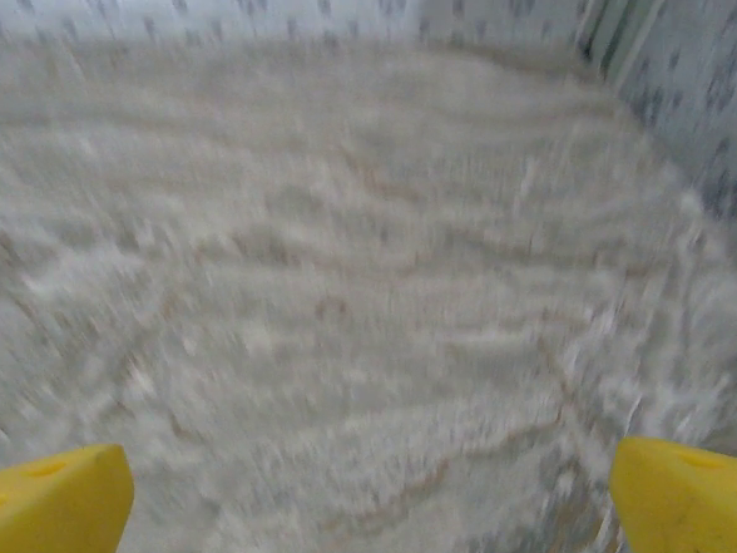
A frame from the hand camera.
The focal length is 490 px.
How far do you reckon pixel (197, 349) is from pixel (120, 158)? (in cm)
About 14.4cm
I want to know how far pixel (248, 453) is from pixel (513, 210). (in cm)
About 18.8cm
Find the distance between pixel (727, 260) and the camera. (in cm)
About 26.0cm
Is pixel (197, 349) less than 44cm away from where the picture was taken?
Yes
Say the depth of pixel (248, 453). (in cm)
About 18.3cm
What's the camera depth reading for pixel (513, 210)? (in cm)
About 27.5cm
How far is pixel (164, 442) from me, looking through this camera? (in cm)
About 18.4cm
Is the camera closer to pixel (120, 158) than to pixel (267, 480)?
No
